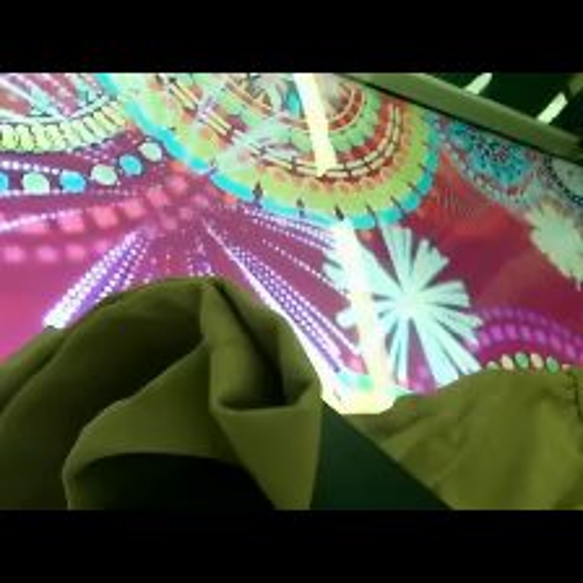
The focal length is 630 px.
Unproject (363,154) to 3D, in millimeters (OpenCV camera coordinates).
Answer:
(125, -201, 856)

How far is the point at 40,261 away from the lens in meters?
0.540

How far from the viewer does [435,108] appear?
3.386 feet

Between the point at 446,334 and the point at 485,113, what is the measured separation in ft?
1.775

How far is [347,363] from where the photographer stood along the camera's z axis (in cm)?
65.2

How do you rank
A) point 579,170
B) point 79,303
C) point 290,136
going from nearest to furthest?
point 79,303, point 290,136, point 579,170

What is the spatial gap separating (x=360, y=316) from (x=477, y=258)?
10.14 inches

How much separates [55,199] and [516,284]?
62.2cm

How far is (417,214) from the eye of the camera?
0.847 m

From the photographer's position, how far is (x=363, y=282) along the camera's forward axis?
72.5 cm

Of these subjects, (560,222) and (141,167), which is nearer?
(141,167)

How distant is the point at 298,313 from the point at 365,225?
0.191 metres

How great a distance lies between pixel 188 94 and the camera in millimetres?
748

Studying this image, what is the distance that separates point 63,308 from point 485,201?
2.196 ft

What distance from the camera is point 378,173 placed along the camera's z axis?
0.852 meters

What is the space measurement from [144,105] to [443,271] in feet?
1.384

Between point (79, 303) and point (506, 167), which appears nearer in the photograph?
point (79, 303)

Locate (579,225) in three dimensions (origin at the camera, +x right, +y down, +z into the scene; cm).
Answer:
(52.1, -13.0, 106.1)

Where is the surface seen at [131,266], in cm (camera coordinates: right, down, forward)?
(-13.1, -3.3, 58.3)

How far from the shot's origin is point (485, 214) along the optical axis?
927 millimetres

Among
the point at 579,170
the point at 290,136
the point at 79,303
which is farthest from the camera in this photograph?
the point at 579,170

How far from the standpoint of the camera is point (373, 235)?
77.6 cm

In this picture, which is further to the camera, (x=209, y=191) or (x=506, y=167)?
(x=506, y=167)
